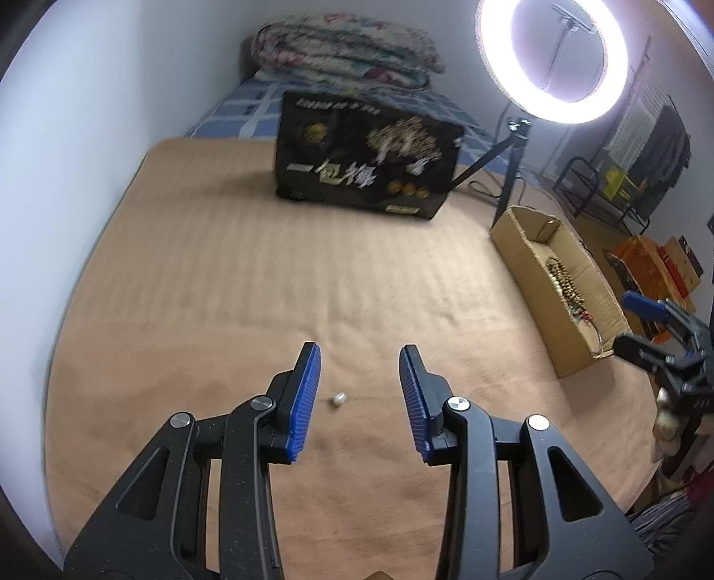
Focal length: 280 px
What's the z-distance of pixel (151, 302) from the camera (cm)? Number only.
22.0

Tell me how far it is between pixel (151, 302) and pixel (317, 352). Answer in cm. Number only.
21.8

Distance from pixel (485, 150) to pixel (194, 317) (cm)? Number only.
90.6

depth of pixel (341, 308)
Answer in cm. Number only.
27.1

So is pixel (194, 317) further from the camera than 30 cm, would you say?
nope

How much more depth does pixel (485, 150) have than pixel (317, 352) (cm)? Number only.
64.2

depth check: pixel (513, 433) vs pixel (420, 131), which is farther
pixel (420, 131)

